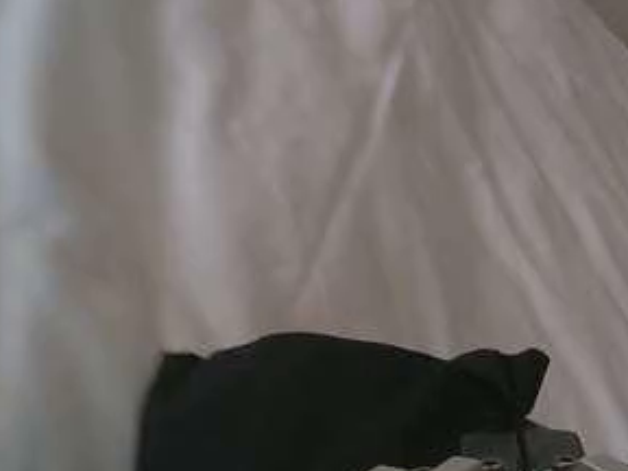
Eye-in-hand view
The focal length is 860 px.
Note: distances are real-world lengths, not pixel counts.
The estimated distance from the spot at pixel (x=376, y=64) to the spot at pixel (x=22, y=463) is 39.5 cm.
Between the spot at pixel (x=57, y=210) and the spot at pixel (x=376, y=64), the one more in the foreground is the spot at pixel (x=57, y=210).
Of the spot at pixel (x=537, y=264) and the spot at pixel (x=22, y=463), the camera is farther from the spot at pixel (x=537, y=264).
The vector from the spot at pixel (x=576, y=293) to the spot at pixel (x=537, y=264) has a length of 3.7 cm.
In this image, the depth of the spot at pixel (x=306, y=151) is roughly 44.9 cm.
